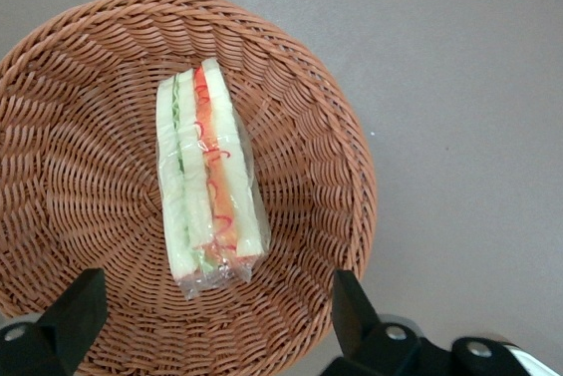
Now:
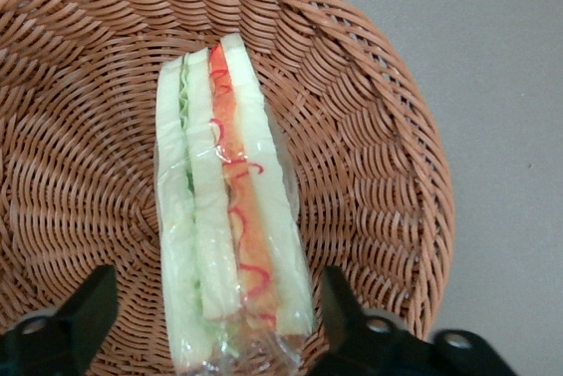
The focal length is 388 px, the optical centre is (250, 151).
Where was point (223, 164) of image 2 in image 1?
[203, 152]
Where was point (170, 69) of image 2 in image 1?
[165, 86]
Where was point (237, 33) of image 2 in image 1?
[214, 57]
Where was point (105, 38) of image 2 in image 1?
[115, 63]
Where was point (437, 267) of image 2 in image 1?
[366, 225]
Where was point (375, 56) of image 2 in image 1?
[312, 72]
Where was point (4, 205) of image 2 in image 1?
[42, 194]
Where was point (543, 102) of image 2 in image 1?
[454, 99]
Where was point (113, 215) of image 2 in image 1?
[126, 198]
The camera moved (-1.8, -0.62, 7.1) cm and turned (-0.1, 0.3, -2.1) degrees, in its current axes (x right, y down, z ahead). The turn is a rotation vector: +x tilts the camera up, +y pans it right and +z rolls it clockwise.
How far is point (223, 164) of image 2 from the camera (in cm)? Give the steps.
In image 1: (203, 152)
Lens distortion: small
Corrected for the turn = (203, 152) rotated by (0.1, -0.3, 2.1) degrees = (201, 150)
Shift in x = 201 − 223 = -22 px
Pixels from centre = 201 − 250 = -49 px
Depth = (focal length × move right − pixels from centre × move ahead) ÷ shift = (388 × (-1.8) − (-49) × 7.1) ÷ (-22) = (-698.4 − (-347.9)) ÷ (-22) = -350.5 ÷ (-22) = 15.9 cm
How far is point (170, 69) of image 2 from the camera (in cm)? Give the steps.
In image 1: (165, 86)
Lens distortion: small
Corrected for the turn = (165, 86) rotated by (0.1, -0.3, 2.1) degrees = (165, 82)
Shift in y = 82 − 69 = 13 px
Pixels from centre = 82 − 151 = -69 px
Depth = (focal length × move down − pixels from centre × move ahead) ÷ shift = (388 × (-0.62) − (-69) × 7.1) ÷ 13 = (-240.56 − (-489.9)) ÷ 13 = 249.34 ÷ 13 = 19.2 cm
